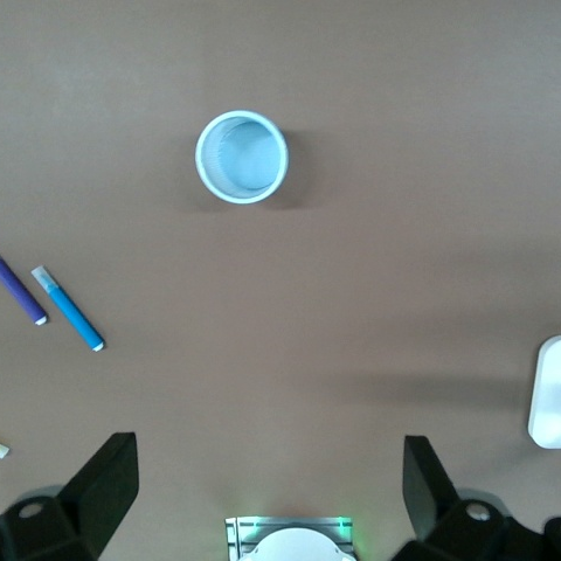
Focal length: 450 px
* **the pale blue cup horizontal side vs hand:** Left.
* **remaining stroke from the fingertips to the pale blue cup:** 15.4 inches.
